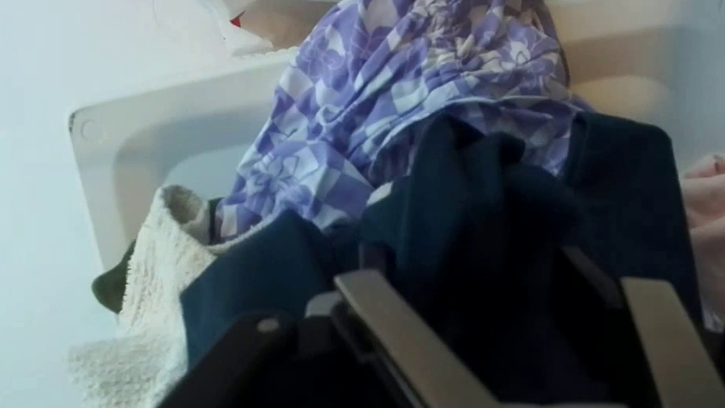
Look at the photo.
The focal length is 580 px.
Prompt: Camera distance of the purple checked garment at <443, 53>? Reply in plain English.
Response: From the lens, the purple checked garment at <443, 53> is about 23.1 centimetres away.

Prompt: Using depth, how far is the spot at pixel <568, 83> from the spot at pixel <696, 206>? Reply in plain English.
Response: Between the spot at pixel <568, 83> and the spot at pixel <696, 206>, the distance is 7.9 centimetres.

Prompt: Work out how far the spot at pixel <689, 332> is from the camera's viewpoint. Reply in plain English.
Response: The spot at pixel <689, 332> appears at a camera distance of 10.8 centimetres.

